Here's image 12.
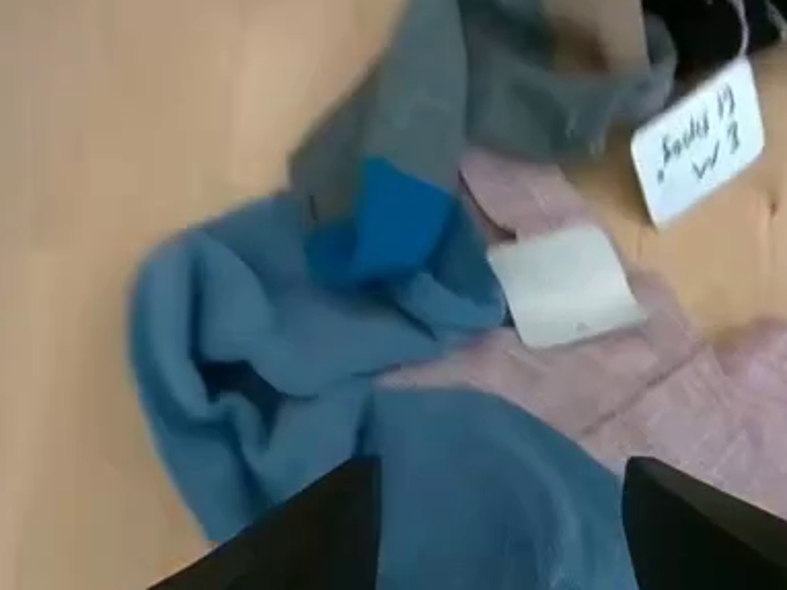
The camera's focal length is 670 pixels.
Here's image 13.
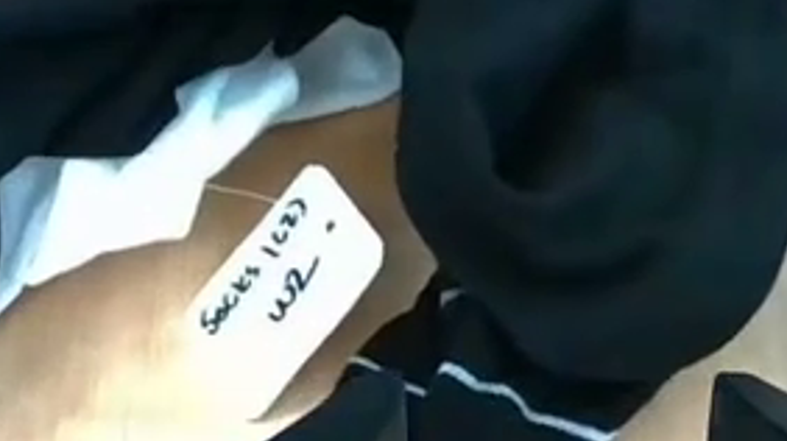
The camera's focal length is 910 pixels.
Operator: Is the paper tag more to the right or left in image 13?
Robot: left
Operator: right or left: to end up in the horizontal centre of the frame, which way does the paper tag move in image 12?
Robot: left
